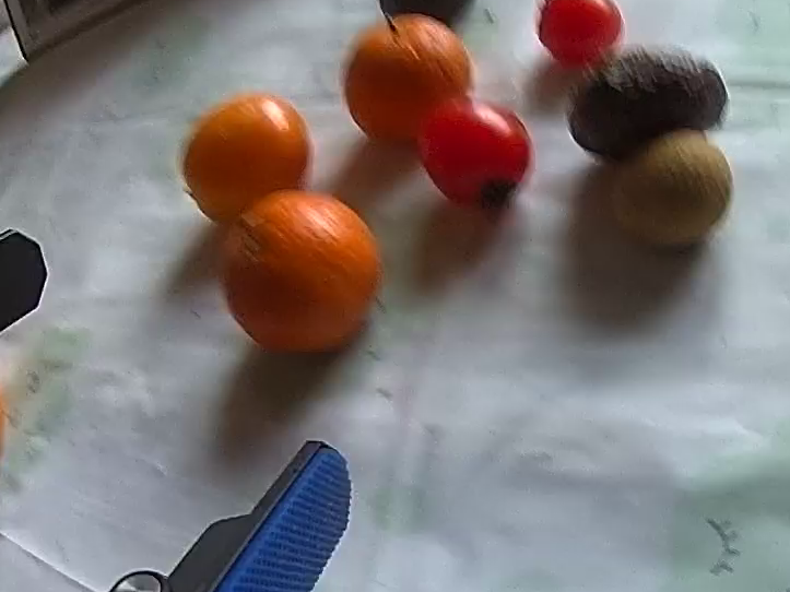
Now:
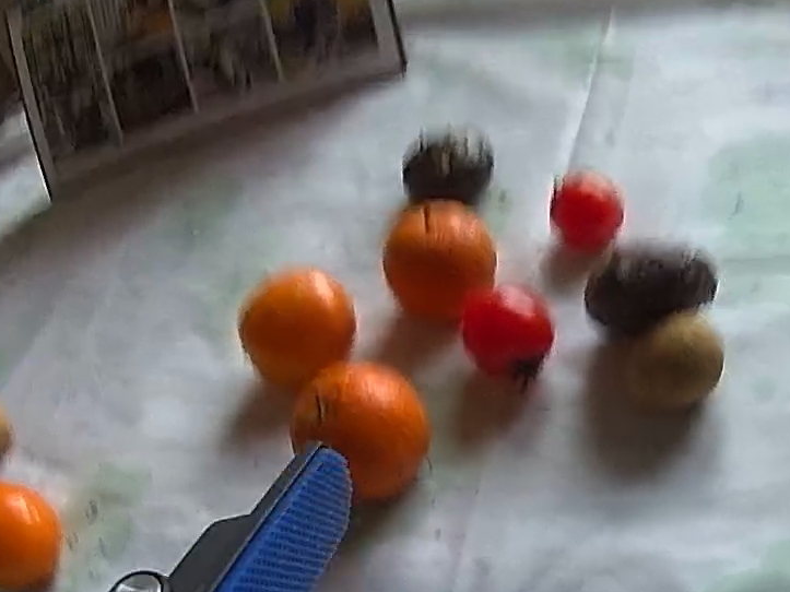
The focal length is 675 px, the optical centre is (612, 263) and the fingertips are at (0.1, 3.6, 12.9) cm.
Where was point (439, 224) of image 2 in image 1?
[408, 35]
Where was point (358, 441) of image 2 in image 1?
[292, 281]
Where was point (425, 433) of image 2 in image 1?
[374, 271]
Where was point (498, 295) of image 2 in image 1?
[470, 114]
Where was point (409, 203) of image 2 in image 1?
[385, 25]
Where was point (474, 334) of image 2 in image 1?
[439, 157]
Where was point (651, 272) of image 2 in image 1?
[648, 81]
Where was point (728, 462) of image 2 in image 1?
[732, 313]
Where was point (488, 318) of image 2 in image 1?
[455, 137]
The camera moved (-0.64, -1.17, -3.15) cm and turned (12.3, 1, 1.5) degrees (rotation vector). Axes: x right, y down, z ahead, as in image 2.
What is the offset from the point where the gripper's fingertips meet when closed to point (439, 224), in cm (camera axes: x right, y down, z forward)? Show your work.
Same point in image 1: (408, 35)
Lens distortion: too large to triangulate
Depth by eye ≈ 22.2 cm
Right of the camera = (x - centre x) × depth / focal length = (439 - 612) × 22.2 / 675 = -5.7 cm
Down from the camera = (y - centre y) × depth / focal length = (224 - 263) × 22.2 / 675 = -1.3 cm
From the fingertips = (right, down, depth) - fingertips = (-5.7, -1.3, 22.2) - (0.1, 3.6, 12.9) = (-5.8, -4.9, 9.3) cm
Between the fingers? no
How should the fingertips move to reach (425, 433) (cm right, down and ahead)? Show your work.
Same point in image 1: (374, 271)
Lens distortion: small
With the camera's turn undone = (374, 271) rotated by (-12.3, -1, -1.5) degrees = (356, 426)
Shift in x = 356 - 425 = -69 px
Pixels from centre = 356 - 612 = -256 px
Depth = (focal length × move right - pixels from centre × move ahead) / shift = (675 × (-0.64) - (-256) × (-3.15)) / (-69) = (-432 - 806.4) / (-69) = -1238.4 / (-69) = 17.9 cm
Right of the camera ≈ -5.3 cm
Down from the camera ≈ 4.8 cm
From the fingertips = (right, down, depth) - fingertips = (-5.3, 4.8, 17.9) - (0.1, 3.6, 12.9) = (-5.4, 1.2, 5.0) cm
Between the fingers? no
